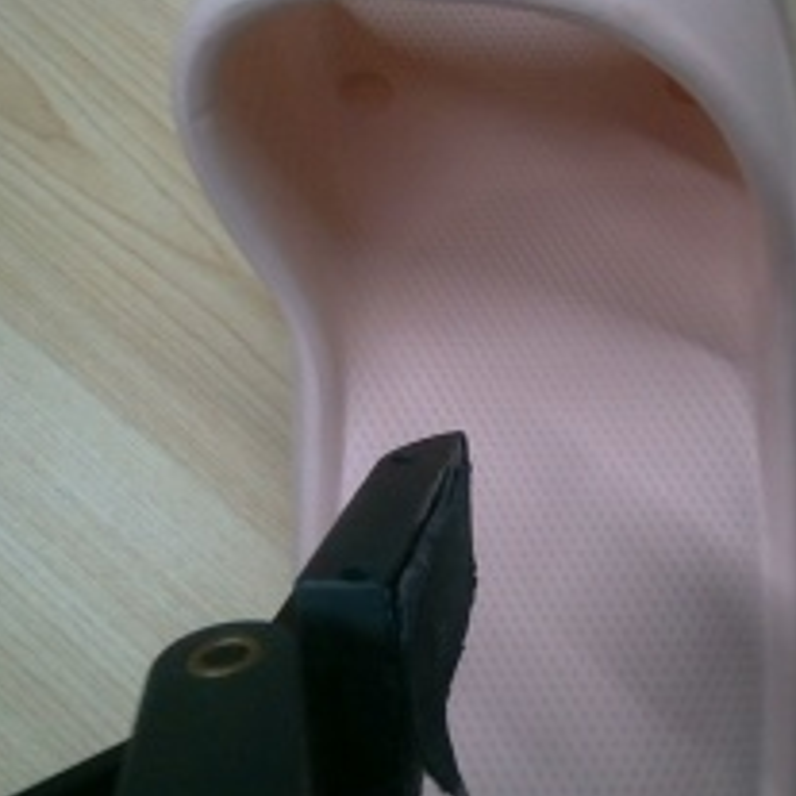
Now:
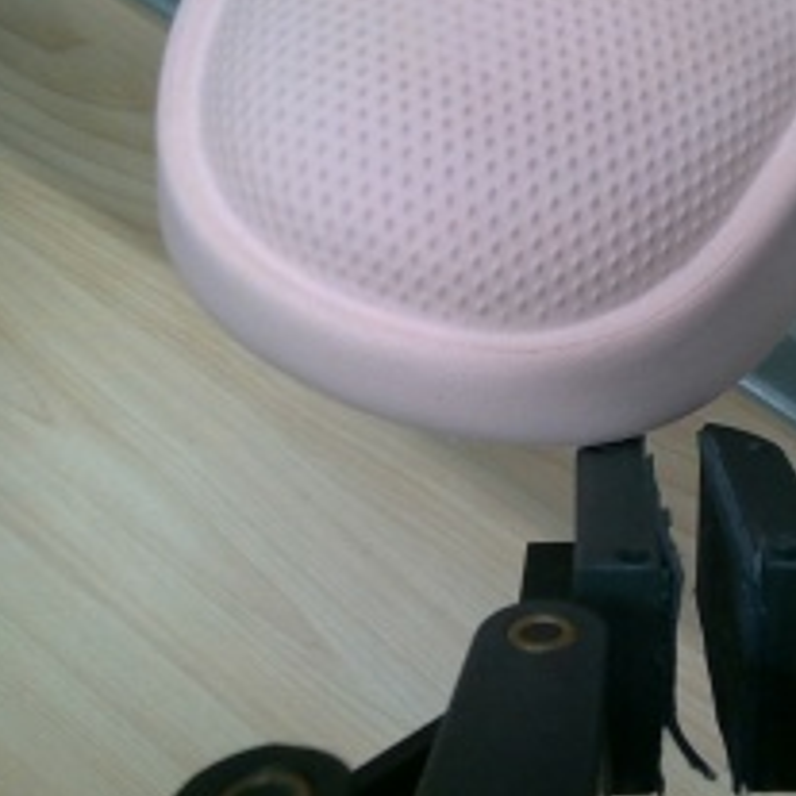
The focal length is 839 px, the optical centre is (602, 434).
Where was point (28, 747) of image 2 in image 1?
out of view
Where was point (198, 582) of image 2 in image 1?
out of view
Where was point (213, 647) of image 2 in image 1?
out of view
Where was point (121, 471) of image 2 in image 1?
out of view
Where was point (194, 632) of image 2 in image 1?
out of view
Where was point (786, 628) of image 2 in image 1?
on the gripper
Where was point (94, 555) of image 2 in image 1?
out of view
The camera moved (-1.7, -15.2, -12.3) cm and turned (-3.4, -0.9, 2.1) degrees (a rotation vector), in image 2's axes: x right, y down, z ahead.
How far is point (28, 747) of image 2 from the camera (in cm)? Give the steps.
Same point in image 1: out of view, so can't triangulate
Depth ≈ 31.0 cm
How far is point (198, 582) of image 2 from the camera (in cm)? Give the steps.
Same point in image 1: out of view, so can't triangulate
Depth ≈ 31.5 cm
